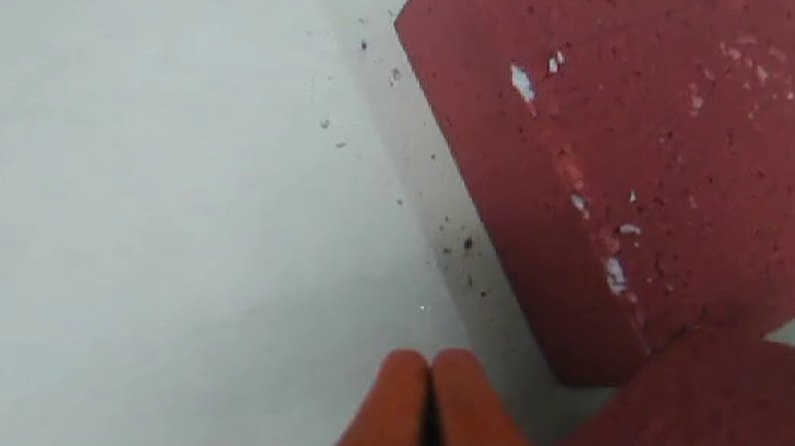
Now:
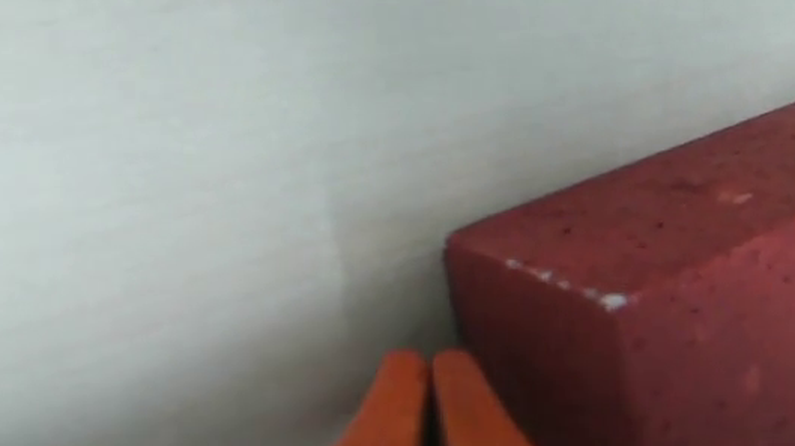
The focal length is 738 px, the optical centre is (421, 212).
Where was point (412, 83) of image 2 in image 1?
out of view
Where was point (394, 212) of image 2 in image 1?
out of view
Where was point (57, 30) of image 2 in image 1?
out of view
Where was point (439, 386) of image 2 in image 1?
on the gripper
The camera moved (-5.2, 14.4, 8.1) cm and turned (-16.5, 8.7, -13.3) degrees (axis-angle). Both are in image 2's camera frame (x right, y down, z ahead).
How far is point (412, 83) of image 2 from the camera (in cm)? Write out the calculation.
In image 1: out of view, so can't triangulate
Depth ≈ 13.0 cm
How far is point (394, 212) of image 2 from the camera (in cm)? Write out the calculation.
In image 1: out of view, so can't triangulate
Depth ≈ 13.2 cm
